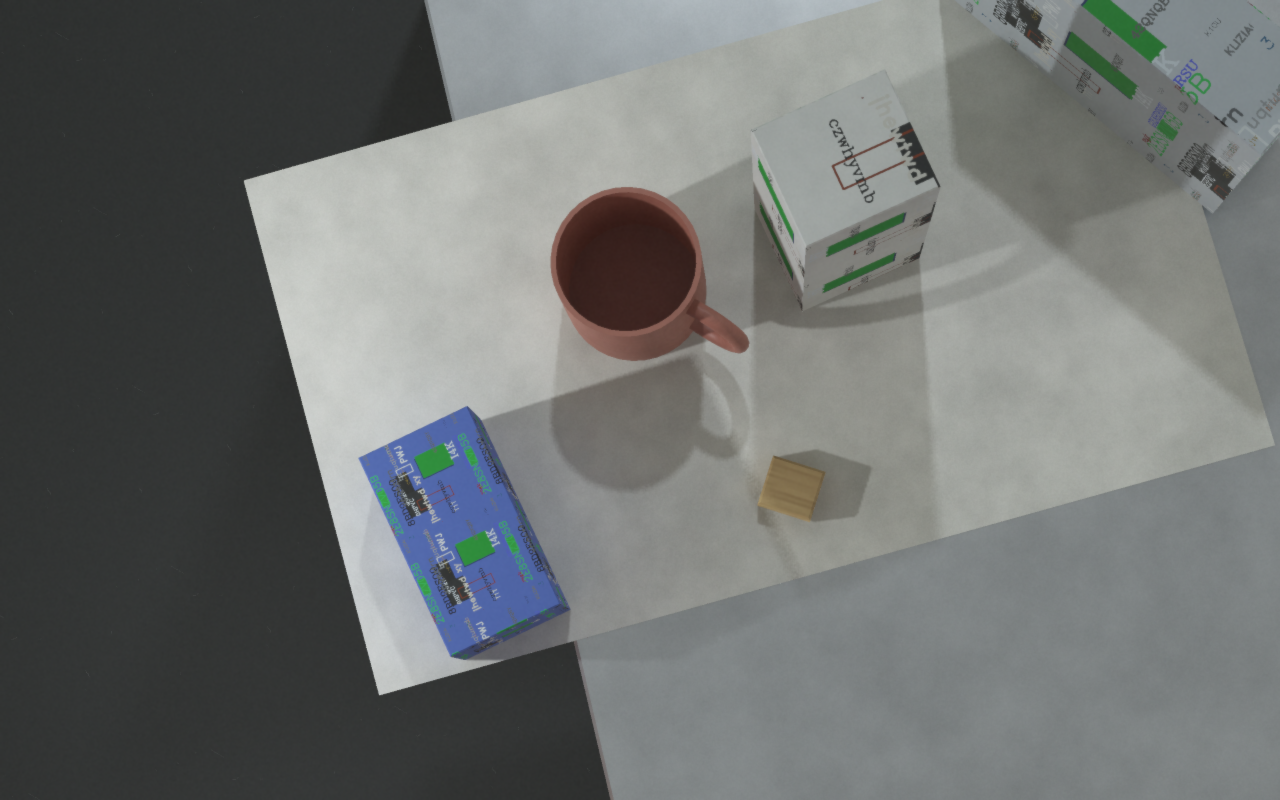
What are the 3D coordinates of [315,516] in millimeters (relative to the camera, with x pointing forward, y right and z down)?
(2622, -295, 106)

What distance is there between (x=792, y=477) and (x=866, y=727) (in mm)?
149

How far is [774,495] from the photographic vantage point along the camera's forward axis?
1.652m

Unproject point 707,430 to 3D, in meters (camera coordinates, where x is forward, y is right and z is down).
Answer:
(1.673, 0.039, 0.018)

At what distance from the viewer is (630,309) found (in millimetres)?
1679

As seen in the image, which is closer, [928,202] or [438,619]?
[928,202]

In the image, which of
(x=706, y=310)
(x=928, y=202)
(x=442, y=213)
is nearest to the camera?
(x=928, y=202)

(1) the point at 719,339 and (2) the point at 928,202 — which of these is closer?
(2) the point at 928,202

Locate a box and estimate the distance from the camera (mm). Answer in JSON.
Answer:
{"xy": [464, 534], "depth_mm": 1596}

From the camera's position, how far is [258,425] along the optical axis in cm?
263.4

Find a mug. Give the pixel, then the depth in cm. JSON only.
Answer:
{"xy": [635, 277], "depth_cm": 168.1}

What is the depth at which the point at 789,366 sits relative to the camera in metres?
1.675

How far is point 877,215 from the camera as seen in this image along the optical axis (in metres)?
1.457

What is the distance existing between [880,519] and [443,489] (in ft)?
0.841

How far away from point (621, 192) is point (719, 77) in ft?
0.481

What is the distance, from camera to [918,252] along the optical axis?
5.423ft

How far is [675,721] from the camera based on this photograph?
1.656 m

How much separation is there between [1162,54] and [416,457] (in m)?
0.461

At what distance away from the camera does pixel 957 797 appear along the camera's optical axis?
64.70 inches
